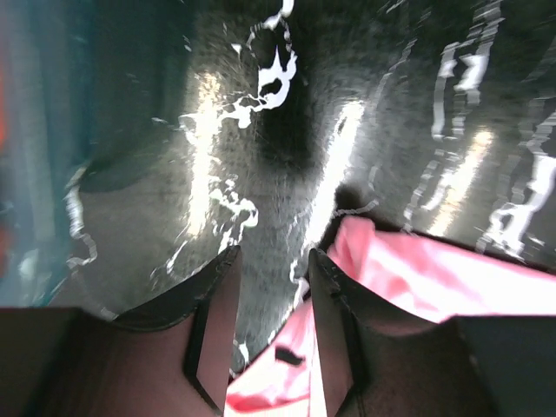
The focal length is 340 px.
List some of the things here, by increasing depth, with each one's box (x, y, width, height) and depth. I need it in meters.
- clear blue plastic container: [0, 0, 94, 307], 0.152 m
- pink cloth: [224, 217, 332, 200], 0.197 m

